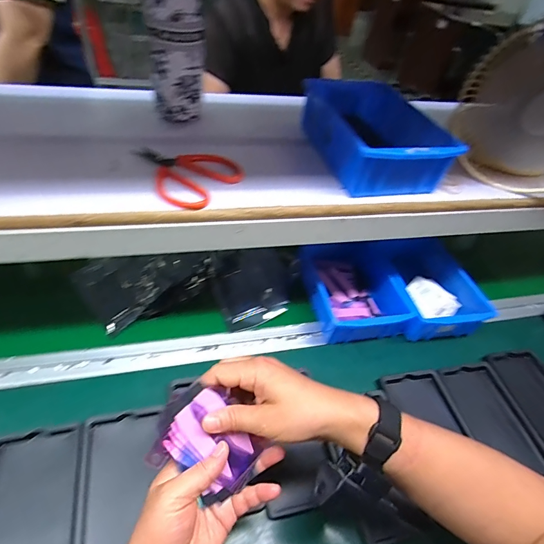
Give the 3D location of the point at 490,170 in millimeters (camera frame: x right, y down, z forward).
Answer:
(318, -147, 530)

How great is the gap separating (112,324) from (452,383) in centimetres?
49.7

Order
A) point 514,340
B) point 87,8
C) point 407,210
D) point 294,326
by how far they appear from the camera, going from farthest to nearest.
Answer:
point 87,8, point 514,340, point 294,326, point 407,210

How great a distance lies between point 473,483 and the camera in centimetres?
30.4

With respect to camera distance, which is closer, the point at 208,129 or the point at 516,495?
the point at 516,495

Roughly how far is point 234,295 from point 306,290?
4.73 inches

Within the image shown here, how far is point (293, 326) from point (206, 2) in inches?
29.88

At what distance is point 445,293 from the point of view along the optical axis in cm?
61.2

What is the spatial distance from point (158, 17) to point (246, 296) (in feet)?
1.268

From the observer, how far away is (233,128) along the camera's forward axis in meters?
0.502

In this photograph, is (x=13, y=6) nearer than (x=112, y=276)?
No

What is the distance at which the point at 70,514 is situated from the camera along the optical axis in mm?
352

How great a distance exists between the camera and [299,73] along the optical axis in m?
0.988

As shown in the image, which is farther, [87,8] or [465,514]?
[87,8]

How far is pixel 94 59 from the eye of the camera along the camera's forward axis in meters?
2.274

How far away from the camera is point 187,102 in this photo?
0.469 meters

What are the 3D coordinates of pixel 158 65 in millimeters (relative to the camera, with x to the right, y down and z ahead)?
(-139, -250, 433)

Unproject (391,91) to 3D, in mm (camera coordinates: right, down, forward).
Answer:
(164, -249, 498)

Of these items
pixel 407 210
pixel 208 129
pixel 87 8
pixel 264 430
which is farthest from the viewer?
pixel 87 8

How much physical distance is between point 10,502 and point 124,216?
1.003 feet

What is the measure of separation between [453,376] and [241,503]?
0.368 meters

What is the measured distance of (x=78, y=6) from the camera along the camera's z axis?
2099 mm

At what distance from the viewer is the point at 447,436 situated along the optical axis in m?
0.318
